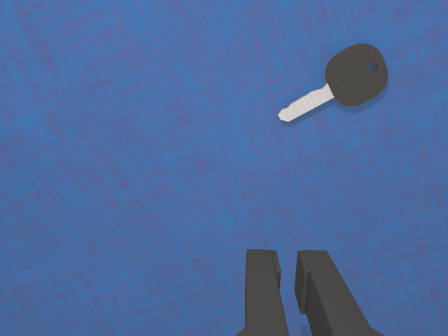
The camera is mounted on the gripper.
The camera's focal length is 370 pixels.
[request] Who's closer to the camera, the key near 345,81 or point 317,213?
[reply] The key near 345,81.
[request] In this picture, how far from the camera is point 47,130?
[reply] Looks like 19.1 centimetres.
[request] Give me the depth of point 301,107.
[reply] I'd say 18.1 centimetres.
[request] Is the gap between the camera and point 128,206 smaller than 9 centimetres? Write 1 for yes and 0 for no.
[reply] 0
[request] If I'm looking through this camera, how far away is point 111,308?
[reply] It's about 23.3 centimetres away.
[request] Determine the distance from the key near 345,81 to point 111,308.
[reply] Somewhere around 19.3 centimetres.
